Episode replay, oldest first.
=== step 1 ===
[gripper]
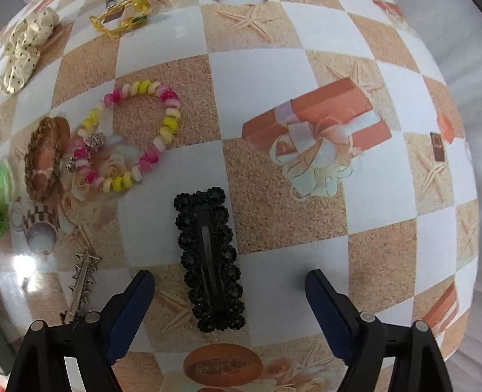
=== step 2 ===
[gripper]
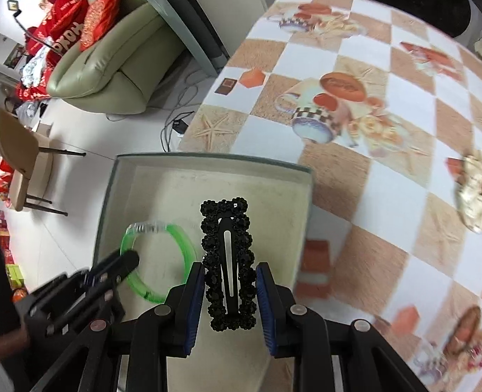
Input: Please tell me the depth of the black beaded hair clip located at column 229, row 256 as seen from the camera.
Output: about 116 mm
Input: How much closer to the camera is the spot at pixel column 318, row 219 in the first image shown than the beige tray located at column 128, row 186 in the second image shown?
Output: 116 mm
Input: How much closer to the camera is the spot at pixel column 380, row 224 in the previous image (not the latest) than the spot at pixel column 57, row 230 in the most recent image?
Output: 1059 mm
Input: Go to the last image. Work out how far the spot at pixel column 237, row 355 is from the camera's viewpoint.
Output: about 161 mm
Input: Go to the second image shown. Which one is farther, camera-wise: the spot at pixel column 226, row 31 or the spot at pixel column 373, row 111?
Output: the spot at pixel column 226, row 31
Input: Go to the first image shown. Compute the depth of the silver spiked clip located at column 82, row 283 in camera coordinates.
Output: about 104 mm
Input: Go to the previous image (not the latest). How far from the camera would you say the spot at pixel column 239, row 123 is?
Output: about 117 mm
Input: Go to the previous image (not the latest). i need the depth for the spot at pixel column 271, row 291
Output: about 113 mm
